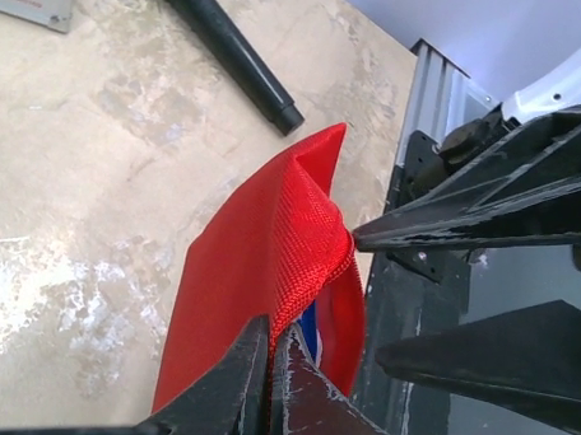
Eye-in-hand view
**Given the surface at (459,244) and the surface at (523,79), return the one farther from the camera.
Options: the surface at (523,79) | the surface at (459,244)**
the surface at (523,79)

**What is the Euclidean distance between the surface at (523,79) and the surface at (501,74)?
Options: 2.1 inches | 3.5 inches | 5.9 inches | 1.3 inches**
1.3 inches

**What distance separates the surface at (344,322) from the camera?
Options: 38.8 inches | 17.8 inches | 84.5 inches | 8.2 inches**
8.2 inches

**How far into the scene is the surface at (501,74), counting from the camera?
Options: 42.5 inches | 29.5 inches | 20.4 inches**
29.5 inches

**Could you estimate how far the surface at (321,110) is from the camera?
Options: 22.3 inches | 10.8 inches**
22.3 inches

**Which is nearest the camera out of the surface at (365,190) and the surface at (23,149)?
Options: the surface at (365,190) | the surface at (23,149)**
the surface at (23,149)

